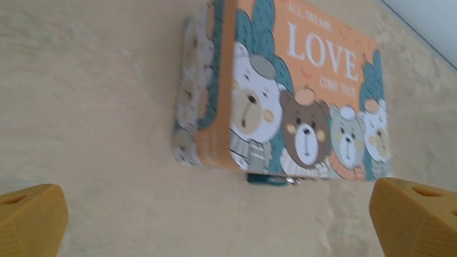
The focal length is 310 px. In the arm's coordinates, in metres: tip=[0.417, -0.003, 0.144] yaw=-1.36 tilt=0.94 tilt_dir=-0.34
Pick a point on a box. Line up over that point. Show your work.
Box: pixel (294, 92)
Where the gripper would land: (101, 187)
Offset right in the image ≈ 0.100 m
Offset up in the image ≈ 0.062 m
Image right, in the arm's axes = (cos(yaw), sin(yaw)) = (cos(-1.36), sin(-1.36)) = (0.209, -0.978)
Image up, in the arm's axes = (-sin(yaw), cos(yaw)) = (0.978, 0.209)
Move = offset right · image right + offset up · image up = 0.100 · (0.209, -0.978) + 0.062 · (0.978, 0.209) = (0.082, -0.085) m
New position = tip + move = (0.417, -0.003) + (0.082, -0.085) = (0.499, -0.088) m
Distance to move = √(0.082² + (-0.085)²) = 0.118 m
Lined up already (within 0.02 m)? 0.118 ≥ 0.02, so no
